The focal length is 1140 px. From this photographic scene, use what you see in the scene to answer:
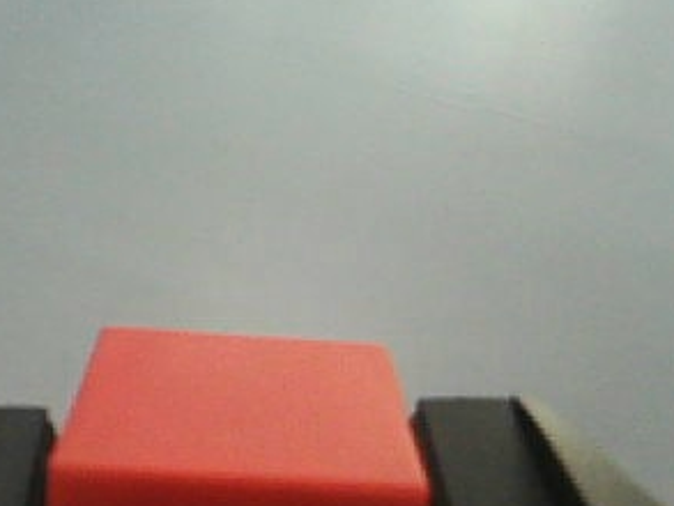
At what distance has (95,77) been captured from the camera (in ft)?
6.685

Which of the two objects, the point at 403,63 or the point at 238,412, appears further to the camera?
the point at 403,63

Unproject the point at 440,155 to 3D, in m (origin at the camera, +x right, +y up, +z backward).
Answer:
(0.172, 0.165, -1.918)

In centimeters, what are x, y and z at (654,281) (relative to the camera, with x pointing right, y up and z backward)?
(45.4, -3.9, -170.6)

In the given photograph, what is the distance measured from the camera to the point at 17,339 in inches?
59.76

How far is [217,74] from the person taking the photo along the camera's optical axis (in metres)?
2.071

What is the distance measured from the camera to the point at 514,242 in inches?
68.96

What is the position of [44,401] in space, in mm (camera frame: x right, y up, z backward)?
(-372, -190, -1436)

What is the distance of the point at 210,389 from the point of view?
0.366ft

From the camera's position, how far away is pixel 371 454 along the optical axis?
0.345 feet

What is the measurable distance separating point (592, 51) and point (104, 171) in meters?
0.985

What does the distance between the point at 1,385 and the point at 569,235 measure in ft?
2.859

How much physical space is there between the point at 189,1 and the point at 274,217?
0.729m

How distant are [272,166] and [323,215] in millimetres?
148

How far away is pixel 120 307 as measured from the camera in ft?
5.179

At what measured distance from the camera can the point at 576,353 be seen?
5.194ft

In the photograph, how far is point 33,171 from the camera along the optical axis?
70.90 inches

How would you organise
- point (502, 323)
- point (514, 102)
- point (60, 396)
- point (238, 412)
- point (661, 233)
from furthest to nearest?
point (514, 102) → point (661, 233) → point (502, 323) → point (60, 396) → point (238, 412)

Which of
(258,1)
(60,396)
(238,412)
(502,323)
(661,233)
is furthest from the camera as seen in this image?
(258,1)

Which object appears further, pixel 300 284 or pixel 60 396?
pixel 300 284

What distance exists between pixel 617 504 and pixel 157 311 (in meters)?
1.502

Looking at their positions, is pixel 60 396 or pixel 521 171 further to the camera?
pixel 521 171

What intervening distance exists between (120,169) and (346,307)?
18.49 inches
